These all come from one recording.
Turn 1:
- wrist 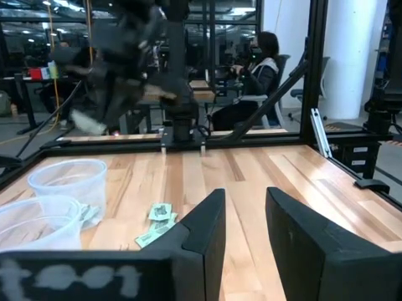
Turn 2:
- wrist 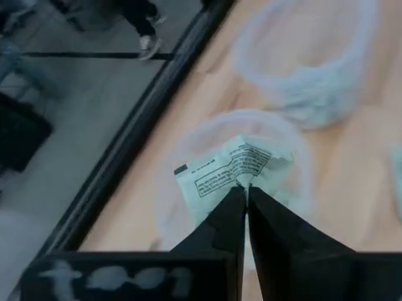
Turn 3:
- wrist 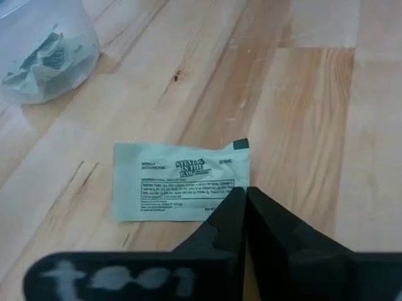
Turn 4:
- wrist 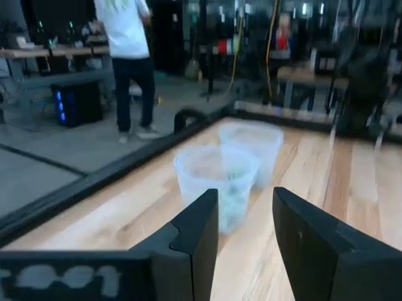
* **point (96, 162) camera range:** 2.4 m
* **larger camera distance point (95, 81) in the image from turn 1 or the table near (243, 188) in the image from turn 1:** The table near (243, 188) in the image from turn 1
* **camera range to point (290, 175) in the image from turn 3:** 0.1 m
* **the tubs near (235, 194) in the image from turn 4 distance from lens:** 0.3 m
